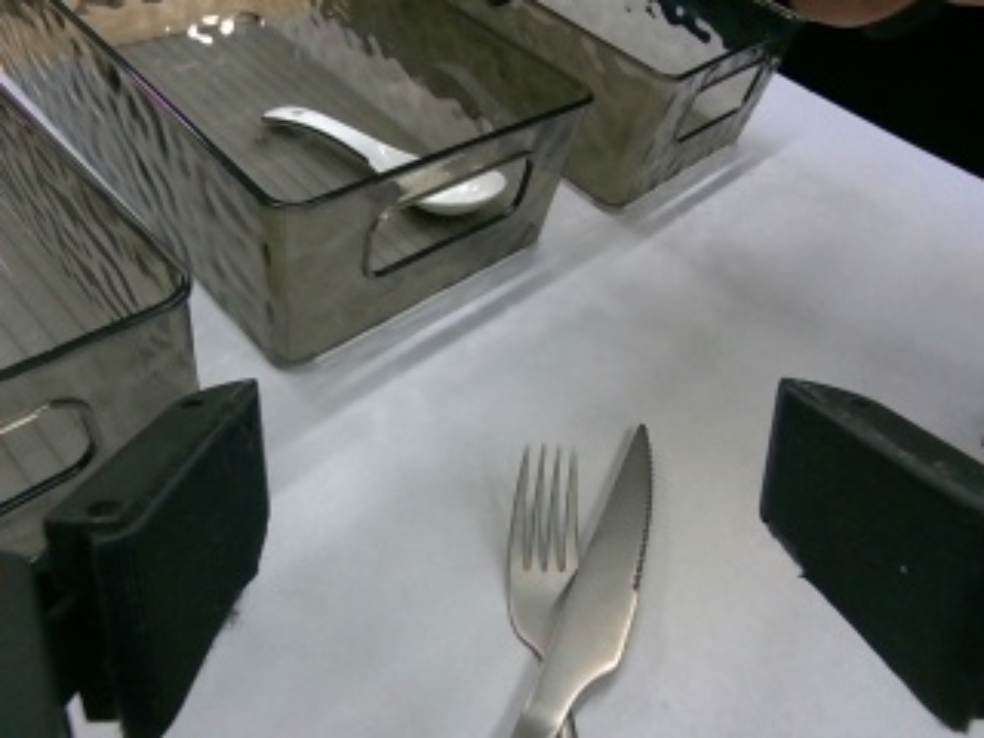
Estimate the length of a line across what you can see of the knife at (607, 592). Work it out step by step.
True size: about 2.0 cm
Edge pixels: (572, 579), (635, 603)
Size in the image = sqrt((635 - 572)^2 + (603 - 579)^2) = 67 px
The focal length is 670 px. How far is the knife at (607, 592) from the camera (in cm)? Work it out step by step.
Distance = focal length * true size / size in the image = 670 * 2.0 / 67 = 20.0 cm
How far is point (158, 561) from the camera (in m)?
0.067
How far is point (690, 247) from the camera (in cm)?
34.8
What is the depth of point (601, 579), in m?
0.212
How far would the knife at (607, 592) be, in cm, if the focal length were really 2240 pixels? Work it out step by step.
Distance = focal length * true size / size in the image = 2240 * 2.0 / 67 = 66.9 cm
